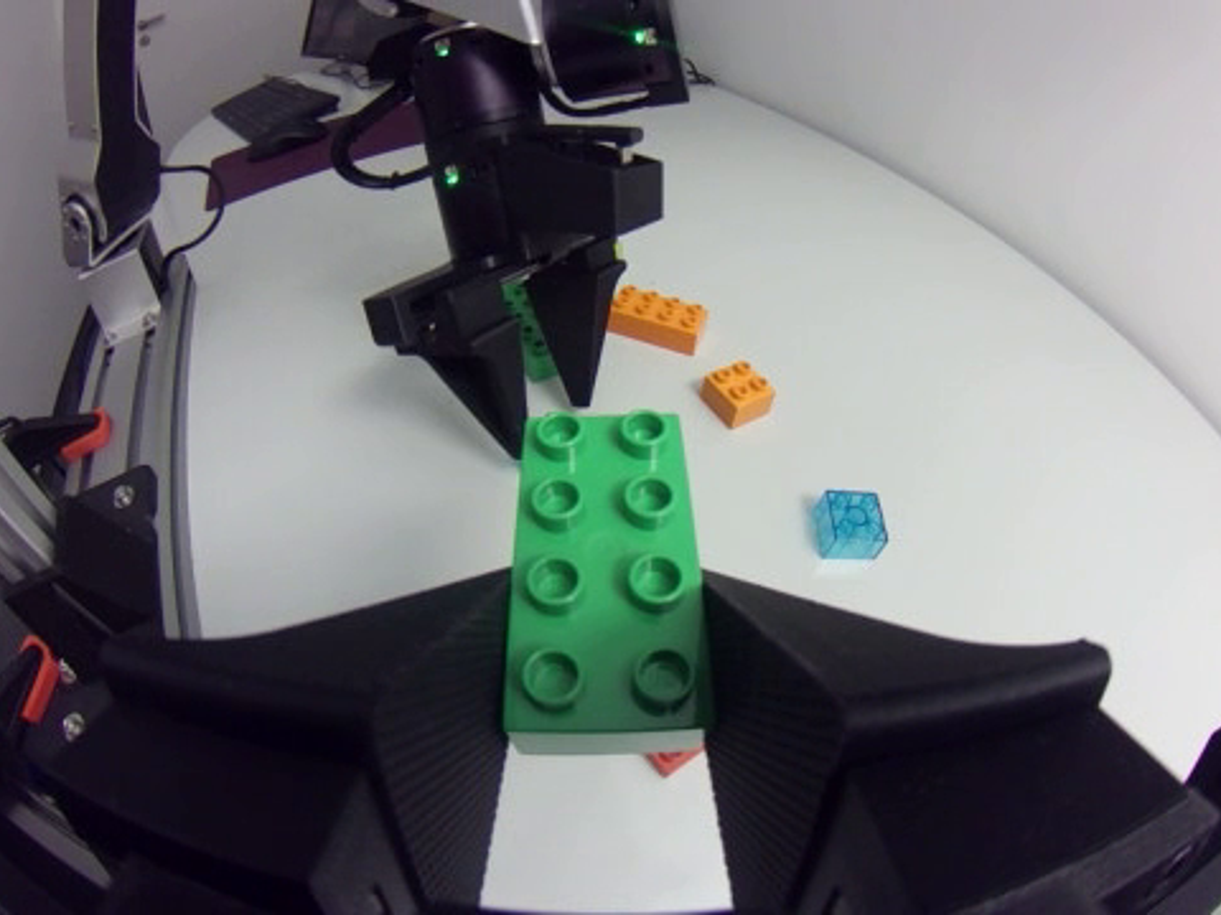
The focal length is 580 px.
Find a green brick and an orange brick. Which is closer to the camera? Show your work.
Green brick: pixel (606, 690), depth ≈ 8.7 cm
Orange brick: pixel (736, 392), depth ≈ 32.8 cm
Depths: 8.7 < 32.8
Answer: green brick
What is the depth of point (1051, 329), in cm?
46.8
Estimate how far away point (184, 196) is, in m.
0.577
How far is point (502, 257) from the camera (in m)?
0.234
